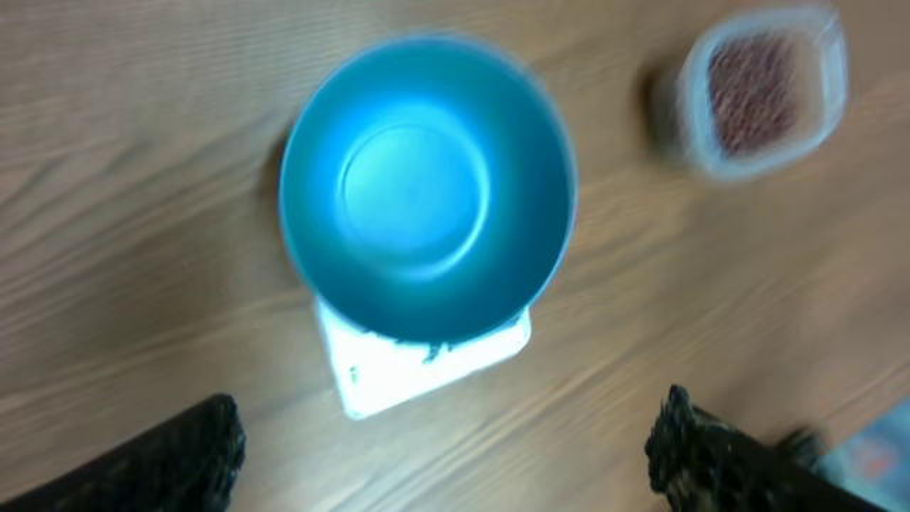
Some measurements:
> How far apart sideways are the gripper tips and the red-brown beans @ column 752, row 87, and in what direction in centimetres? Return JSON. Use signs: + is left.
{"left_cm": -25.6}
> Check: the white scale @ column 425, row 366 lies to the left of the end effector? Return JSON.
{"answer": true}
> In order to align with the bright blue bowl @ column 425, row 185, should the arm translate left or right? Return JSON.
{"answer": "left"}
> How far forward along the tool axis does the red-brown beans @ column 752, row 87 sit relative to the gripper's fingertips in centimetres? Return JSON.
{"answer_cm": 34.9}
> From the hand camera, give the red-brown beans @ column 752, row 87's vertical offset from the gripper centerline. Report lengths in centimetres. Return JSON. Use signs: + is down.
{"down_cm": -3.0}
> Tell me the along-axis distance from the gripper's tips to the bright blue bowl @ column 425, row 185. Report lengths in centimetres. Return JSON.
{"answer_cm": 23.0}
